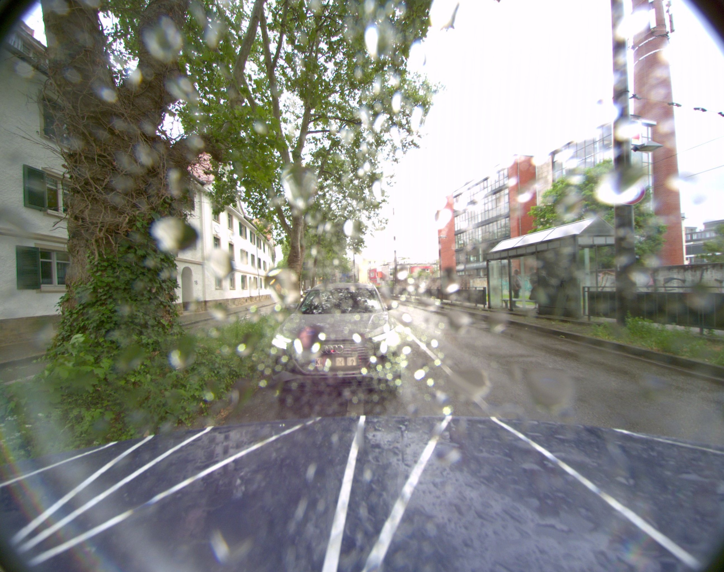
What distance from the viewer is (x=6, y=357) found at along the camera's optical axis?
7.26m

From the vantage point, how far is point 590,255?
7.71 meters

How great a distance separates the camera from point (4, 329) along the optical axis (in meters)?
8.37

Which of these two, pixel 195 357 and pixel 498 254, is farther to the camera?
pixel 498 254

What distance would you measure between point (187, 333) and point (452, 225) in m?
48.5

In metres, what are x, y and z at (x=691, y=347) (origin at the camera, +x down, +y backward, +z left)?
(1.17, -5.11, -6.58)

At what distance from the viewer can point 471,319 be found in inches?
460

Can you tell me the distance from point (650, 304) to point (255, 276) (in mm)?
34938

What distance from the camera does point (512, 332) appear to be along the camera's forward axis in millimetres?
8439

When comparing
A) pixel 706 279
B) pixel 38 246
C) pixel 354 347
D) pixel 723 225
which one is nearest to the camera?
pixel 354 347

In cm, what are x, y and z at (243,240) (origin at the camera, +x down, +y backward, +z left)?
(-565, -2962, 1393)

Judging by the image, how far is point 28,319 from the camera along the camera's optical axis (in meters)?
9.05

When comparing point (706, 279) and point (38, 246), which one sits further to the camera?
point (706, 279)

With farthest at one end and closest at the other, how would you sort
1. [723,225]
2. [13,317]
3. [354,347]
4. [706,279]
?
[723,225] > [706,279] > [13,317] > [354,347]

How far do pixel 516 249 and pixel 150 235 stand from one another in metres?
11.4

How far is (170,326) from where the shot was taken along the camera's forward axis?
11.3 ft

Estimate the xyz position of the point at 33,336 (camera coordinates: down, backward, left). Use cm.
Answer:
(173, -910, 1183)

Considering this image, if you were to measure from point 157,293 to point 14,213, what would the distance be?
1112 centimetres

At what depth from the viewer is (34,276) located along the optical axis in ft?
30.2

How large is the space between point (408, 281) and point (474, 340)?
4439 centimetres

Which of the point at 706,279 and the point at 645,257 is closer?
the point at 706,279

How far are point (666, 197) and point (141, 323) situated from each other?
4544 centimetres

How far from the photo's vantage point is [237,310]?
21528 mm
